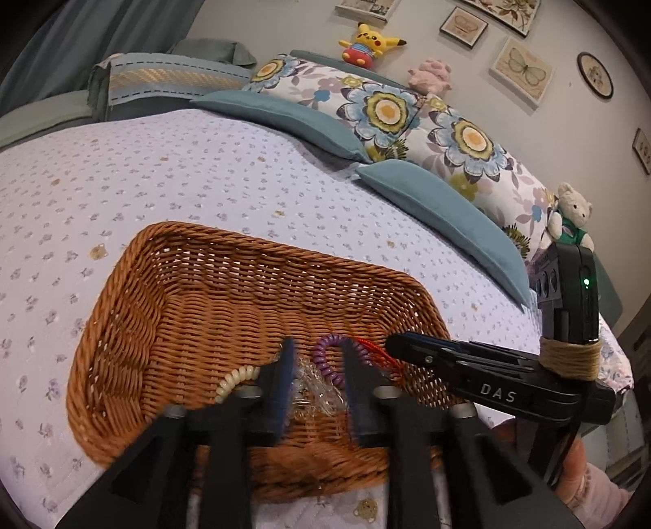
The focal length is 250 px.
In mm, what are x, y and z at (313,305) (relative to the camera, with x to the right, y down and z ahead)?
(-7, 26, 244)

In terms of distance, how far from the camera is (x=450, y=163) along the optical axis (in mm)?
694

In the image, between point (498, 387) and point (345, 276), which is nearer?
point (498, 387)

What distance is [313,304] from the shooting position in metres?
0.24

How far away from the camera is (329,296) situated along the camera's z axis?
0.24m

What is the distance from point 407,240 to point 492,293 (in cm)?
27.9

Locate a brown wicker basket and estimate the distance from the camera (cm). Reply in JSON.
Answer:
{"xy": [260, 243], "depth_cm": 21.4}

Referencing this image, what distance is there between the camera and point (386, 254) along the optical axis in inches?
17.85

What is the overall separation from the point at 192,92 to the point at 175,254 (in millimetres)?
902

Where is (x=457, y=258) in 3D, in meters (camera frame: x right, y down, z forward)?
(0.350, -0.052, 0.576)

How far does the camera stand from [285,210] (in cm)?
43.5

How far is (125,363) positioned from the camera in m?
0.12

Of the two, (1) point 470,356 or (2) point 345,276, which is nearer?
(1) point 470,356

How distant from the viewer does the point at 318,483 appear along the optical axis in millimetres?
99

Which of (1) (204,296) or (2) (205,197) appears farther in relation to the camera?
(2) (205,197)

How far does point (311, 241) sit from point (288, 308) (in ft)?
0.53

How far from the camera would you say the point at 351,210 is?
0.52 meters

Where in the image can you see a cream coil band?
[233,381]

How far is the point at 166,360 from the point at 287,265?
132 millimetres

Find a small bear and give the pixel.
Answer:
(569, 215)
